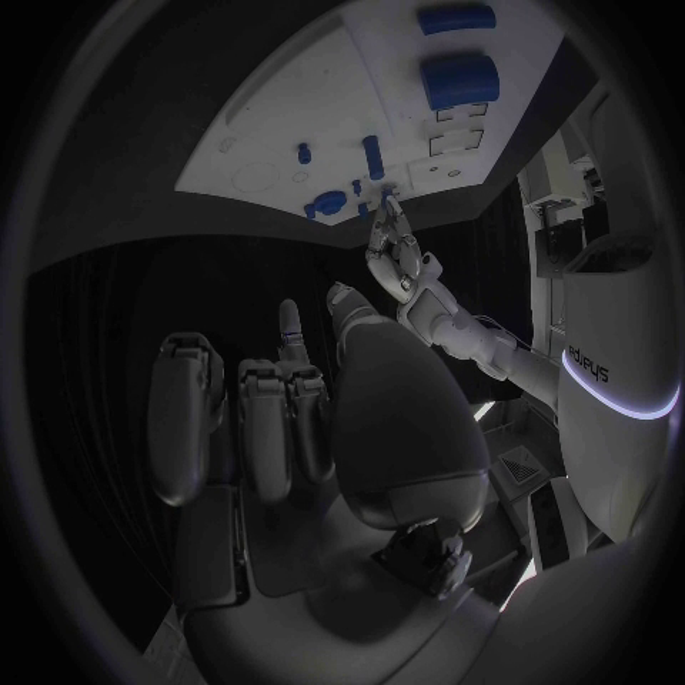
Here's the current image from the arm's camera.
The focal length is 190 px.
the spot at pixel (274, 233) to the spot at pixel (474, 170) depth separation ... 19.6 cm
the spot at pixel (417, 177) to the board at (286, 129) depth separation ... 13.7 cm
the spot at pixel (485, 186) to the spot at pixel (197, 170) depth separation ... 15.7 cm
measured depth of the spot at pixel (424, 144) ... 18.3 cm
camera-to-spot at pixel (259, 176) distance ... 19.6 cm
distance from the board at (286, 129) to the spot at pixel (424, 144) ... 17.6 cm
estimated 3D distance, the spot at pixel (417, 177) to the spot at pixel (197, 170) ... 31.7 cm
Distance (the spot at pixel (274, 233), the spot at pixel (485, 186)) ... 50.2 cm
